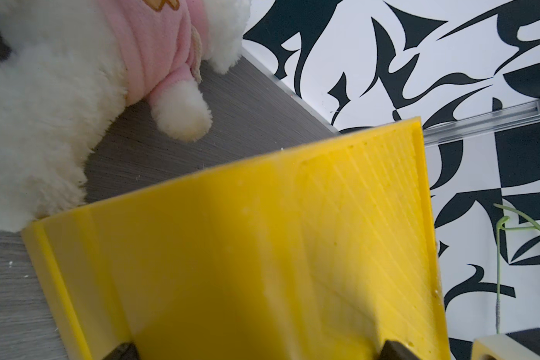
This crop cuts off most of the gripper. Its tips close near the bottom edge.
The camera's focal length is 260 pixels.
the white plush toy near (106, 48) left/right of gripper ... Left.
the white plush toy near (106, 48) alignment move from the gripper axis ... Left by 0.092 metres, up by 0.100 metres.
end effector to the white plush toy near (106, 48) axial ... 0.125 metres.
